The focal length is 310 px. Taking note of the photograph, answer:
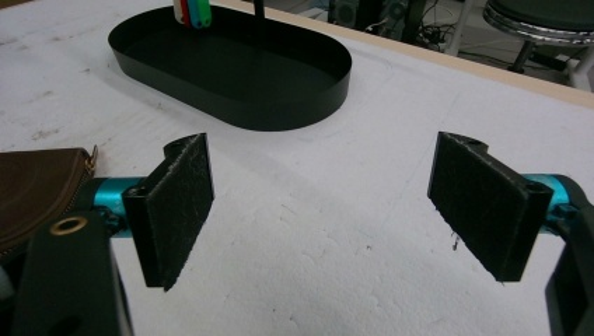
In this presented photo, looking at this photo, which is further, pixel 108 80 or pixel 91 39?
pixel 91 39

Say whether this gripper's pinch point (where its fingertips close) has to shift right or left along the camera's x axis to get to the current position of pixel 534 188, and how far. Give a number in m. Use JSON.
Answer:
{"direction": "right", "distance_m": 0.047}

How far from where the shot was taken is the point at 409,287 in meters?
0.173

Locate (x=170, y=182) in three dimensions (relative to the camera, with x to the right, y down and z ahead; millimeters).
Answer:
(-33, 4, 79)

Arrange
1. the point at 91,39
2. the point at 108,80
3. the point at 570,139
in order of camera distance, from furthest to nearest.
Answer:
the point at 91,39
the point at 108,80
the point at 570,139

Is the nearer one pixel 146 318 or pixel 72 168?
pixel 146 318

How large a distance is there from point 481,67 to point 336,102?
0.689 feet

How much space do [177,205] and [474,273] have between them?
17.5 centimetres

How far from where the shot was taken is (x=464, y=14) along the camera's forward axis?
4.879ft

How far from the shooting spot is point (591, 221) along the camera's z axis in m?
0.067

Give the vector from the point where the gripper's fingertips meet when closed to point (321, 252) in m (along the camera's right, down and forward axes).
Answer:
(0.007, 0.046, 0.076)

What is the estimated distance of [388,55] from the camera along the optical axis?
37.0 cm

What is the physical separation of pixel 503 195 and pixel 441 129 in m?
0.214

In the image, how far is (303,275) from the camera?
17.9 centimetres

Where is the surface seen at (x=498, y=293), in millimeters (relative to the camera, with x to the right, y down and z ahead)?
(113, 71, 170)

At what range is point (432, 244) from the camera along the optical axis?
0.630 feet

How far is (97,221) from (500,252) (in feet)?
0.315

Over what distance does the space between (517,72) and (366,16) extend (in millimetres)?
879

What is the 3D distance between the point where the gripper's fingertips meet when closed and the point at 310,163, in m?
0.132

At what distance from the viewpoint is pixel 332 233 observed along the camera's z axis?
19.9 cm

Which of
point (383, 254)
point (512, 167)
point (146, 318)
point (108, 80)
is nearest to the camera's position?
point (146, 318)

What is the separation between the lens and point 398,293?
0.561 ft

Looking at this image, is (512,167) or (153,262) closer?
(153,262)

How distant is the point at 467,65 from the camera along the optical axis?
367 millimetres

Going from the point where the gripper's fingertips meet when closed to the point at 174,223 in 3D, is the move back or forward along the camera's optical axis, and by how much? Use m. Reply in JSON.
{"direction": "back", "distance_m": 0.032}

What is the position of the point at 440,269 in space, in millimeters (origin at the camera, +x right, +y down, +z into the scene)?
(86, 61, 180)

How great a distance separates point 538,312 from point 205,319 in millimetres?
179
